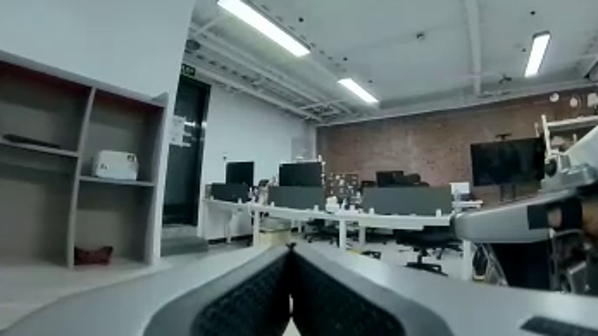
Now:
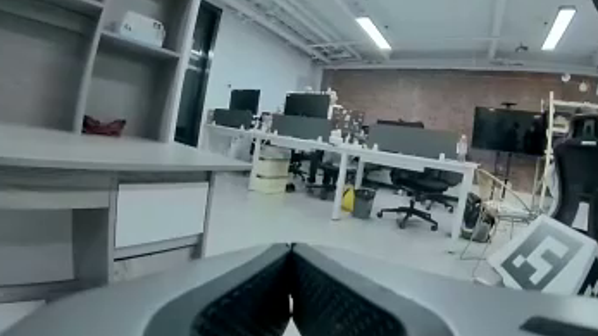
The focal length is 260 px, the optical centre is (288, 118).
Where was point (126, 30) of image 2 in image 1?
[102, 169]
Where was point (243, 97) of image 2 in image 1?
[239, 170]
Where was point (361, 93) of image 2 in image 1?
[357, 146]
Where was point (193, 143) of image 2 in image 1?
[194, 221]
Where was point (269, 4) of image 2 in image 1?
[255, 75]
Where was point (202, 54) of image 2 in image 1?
[195, 125]
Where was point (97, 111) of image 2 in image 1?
[86, 240]
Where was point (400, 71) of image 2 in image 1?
[391, 120]
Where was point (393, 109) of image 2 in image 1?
[390, 158]
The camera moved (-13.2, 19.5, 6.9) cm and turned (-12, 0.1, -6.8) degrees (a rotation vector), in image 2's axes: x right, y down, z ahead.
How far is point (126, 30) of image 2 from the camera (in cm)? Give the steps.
In image 1: (102, 169)
Lens distortion: too large to triangulate
Estimated depth ≈ 66.7 cm
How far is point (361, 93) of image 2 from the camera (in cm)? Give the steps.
In image 1: (357, 146)
Lens distortion: small
With the camera's turn undone = (357, 146) rotated by (12, -0.1, 6.8) degrees = (356, 99)
Parallax in y = 99 − 93 = 6 px, too small to triangulate
Estimated depth ≈ 556.6 cm
